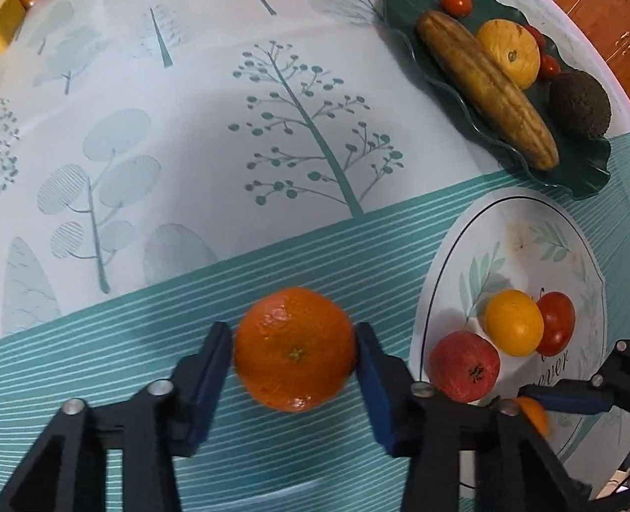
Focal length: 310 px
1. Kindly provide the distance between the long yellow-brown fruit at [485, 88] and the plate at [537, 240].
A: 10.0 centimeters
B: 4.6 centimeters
A
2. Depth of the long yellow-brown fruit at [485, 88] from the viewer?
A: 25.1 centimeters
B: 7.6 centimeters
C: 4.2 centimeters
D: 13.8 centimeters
D
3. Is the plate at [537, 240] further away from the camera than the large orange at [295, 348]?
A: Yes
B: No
A
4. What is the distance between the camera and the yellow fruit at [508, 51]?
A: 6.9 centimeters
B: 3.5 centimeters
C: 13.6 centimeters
C
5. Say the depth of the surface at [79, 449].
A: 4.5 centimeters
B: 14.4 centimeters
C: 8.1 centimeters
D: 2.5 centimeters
A
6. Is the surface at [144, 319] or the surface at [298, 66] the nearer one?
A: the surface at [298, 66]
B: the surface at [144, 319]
B
